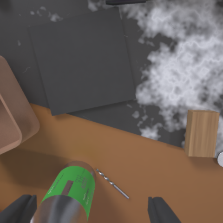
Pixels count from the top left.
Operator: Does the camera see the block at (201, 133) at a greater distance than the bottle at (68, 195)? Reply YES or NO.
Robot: YES
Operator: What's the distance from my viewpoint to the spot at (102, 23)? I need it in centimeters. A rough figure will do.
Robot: The spot at (102, 23) sits about 21 centimeters away.
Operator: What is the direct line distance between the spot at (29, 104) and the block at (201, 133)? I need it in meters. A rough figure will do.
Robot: It comes to 0.19 meters.
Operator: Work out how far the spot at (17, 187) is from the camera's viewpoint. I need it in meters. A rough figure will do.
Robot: Looks like 0.25 meters.
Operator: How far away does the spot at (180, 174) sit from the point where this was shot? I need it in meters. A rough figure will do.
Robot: Around 0.24 meters.
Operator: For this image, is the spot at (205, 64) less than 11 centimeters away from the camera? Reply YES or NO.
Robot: NO
